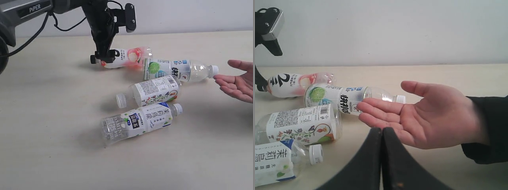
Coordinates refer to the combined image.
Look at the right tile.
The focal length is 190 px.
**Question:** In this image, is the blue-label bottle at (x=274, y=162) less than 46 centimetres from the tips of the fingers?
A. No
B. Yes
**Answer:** B.

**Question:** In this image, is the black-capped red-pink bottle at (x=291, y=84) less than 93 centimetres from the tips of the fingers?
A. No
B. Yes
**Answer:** B.

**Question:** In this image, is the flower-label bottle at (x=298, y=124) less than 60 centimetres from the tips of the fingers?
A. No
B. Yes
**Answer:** B.

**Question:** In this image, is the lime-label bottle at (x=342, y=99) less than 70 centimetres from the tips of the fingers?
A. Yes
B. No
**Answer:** A.

